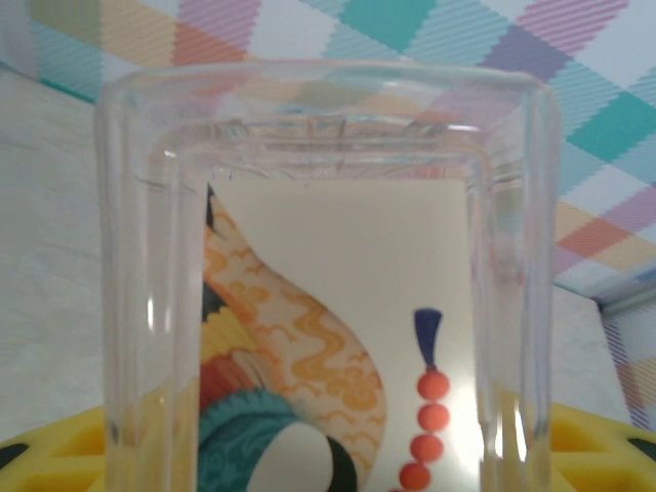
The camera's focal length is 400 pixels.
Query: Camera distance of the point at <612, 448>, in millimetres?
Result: Somewhere near 60 millimetres.
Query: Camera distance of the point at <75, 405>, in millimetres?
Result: Somewhere near 389 millimetres.
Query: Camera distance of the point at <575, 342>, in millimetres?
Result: Somewhere near 745 millimetres.
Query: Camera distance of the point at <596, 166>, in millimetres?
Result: Somewhere near 587 millimetres.
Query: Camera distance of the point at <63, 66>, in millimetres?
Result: Somewhere near 549 millimetres.
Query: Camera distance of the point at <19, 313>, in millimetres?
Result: Somewhere near 408 millimetres.
